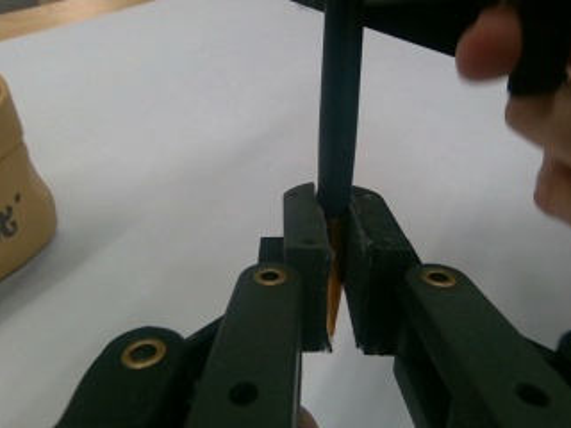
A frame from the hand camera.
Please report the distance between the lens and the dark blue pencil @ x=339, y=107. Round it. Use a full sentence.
Measured from the camera, the dark blue pencil @ x=339, y=107 is 9 centimetres away.

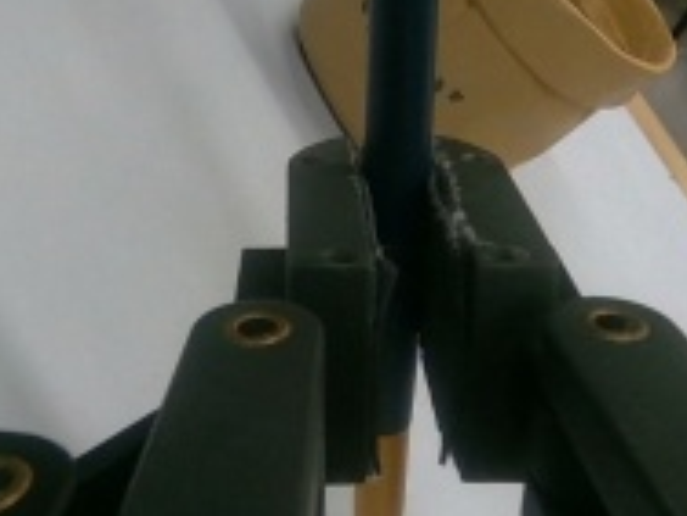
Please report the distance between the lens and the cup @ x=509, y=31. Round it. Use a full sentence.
Measured from the camera, the cup @ x=509, y=31 is 19 centimetres away.

